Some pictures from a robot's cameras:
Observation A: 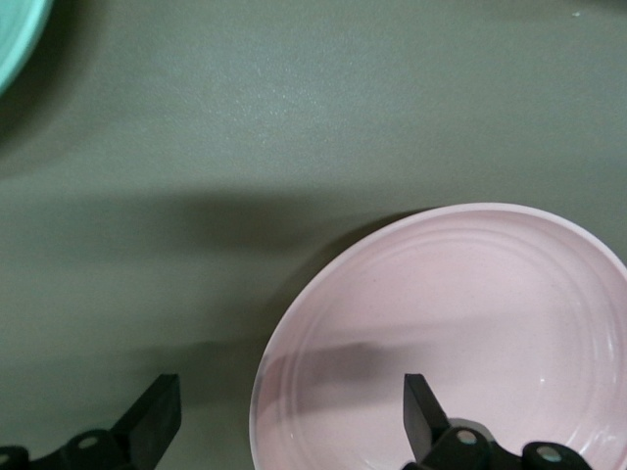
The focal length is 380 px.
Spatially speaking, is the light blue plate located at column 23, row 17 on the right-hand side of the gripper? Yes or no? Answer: no
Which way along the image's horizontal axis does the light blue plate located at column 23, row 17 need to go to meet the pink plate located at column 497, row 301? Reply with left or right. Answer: right
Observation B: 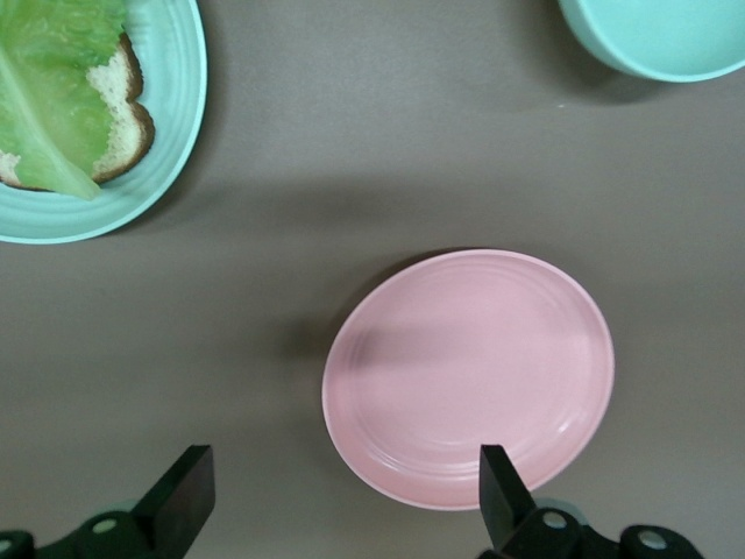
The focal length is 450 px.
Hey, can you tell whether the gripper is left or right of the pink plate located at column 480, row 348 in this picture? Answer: left
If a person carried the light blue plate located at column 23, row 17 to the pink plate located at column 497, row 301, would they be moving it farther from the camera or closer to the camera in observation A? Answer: farther
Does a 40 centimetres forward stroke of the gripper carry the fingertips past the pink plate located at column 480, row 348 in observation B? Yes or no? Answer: yes
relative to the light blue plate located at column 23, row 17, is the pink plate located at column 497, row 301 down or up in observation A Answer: down
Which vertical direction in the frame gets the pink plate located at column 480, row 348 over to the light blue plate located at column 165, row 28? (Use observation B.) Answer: up
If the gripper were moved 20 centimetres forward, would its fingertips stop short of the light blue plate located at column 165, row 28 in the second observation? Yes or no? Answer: no
